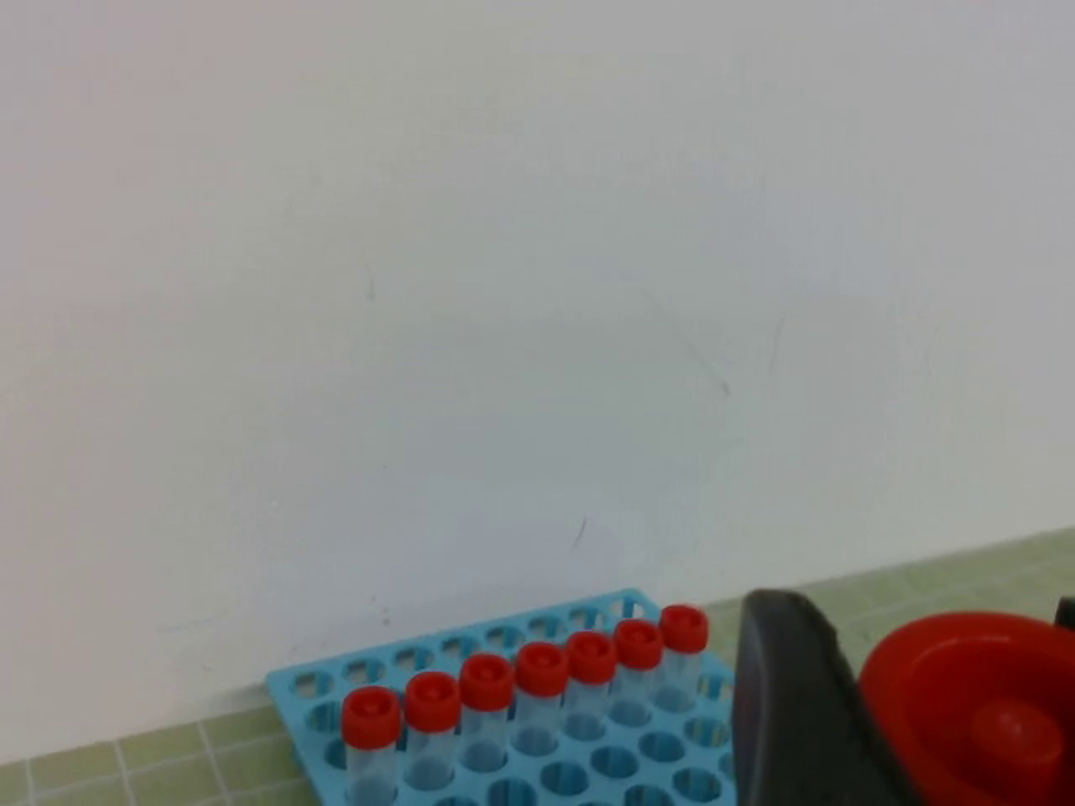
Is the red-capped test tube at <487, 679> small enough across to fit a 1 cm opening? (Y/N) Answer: N
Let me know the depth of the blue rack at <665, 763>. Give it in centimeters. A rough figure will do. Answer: 60 cm
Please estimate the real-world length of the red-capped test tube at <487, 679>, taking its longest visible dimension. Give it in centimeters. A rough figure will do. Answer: 7 cm
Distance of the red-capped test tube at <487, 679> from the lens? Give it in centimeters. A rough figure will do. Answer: 57 cm
